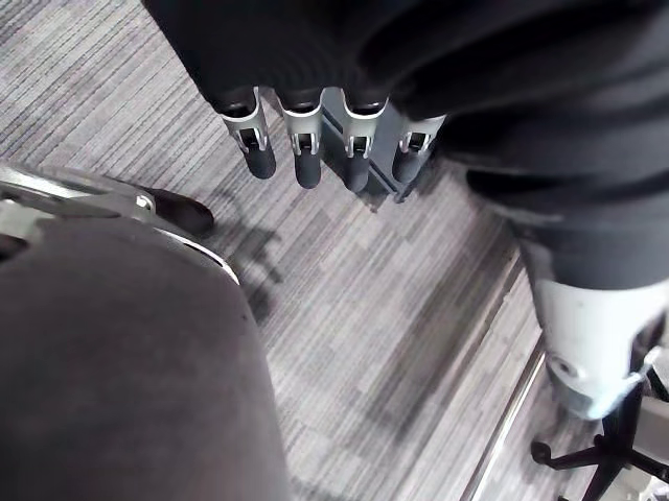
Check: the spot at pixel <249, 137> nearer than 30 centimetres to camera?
yes
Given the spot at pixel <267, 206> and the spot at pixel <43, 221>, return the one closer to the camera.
the spot at pixel <43, 221>
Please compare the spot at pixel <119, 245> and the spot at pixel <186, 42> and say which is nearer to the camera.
the spot at pixel <186, 42>
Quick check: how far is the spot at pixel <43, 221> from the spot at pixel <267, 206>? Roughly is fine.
about 46 centimetres
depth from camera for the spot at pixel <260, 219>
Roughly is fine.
about 59 centimetres
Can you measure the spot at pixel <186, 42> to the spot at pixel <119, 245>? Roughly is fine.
about 10 centimetres
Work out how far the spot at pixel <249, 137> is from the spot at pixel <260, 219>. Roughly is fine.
about 47 centimetres
